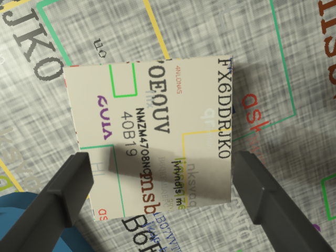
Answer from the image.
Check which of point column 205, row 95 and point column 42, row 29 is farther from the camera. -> point column 42, row 29
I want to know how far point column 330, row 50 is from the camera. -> 16.6 cm
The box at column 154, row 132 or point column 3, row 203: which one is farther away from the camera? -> point column 3, row 203
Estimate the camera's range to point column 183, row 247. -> 20.3 cm
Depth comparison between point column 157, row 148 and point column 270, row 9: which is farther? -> point column 270, row 9
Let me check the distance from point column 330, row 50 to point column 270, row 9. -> 6.6 cm
